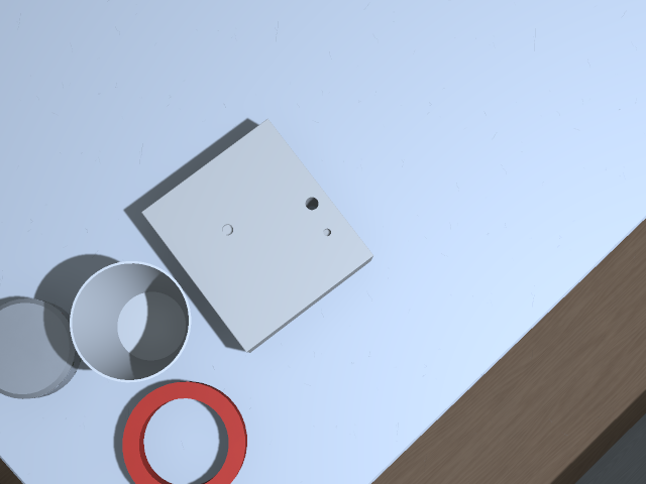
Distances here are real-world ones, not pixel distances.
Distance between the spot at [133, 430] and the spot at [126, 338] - 8.1 centimetres
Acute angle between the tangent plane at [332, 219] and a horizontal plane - 0°
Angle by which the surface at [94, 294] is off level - 81°
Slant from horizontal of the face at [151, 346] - 0°
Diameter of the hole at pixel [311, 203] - 1.1 centimetres
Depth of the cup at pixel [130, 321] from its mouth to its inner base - 9.9 centimetres
